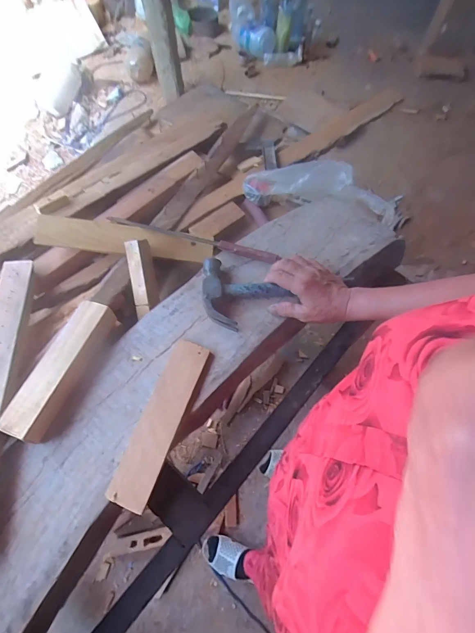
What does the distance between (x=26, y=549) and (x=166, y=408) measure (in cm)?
21.7

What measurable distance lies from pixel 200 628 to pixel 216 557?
0.18 m

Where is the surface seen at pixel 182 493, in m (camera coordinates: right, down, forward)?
(-0.079, 0.257, 0.469)

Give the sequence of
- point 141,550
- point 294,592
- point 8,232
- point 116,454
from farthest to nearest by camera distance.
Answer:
point 141,550 > point 8,232 > point 116,454 > point 294,592

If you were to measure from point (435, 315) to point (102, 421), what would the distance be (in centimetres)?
40.7

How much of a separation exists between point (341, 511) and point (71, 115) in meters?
2.40

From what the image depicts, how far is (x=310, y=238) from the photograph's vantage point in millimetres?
559

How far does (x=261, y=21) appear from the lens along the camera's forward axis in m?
2.07

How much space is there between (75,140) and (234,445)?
73.78 inches

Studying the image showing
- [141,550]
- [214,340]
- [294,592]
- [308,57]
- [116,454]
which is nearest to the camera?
[294,592]

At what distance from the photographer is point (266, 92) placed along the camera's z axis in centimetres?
198.4

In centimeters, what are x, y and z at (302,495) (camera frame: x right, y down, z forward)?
(5.0, 13.6, 24.7)

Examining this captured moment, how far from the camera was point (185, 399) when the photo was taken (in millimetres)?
435

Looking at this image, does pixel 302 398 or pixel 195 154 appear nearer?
pixel 302 398

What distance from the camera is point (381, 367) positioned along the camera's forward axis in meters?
0.23

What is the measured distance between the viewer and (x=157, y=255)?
0.56m

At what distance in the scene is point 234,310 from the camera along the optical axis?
49.5cm

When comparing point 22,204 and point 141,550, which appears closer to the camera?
point 22,204

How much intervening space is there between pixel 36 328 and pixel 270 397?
87.4 centimetres

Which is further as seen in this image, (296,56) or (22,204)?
(296,56)

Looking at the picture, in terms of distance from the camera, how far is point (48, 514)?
1.272 feet

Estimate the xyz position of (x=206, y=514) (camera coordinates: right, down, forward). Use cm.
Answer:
(-4.4, 27.8, 45.6)

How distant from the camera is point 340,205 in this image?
602mm
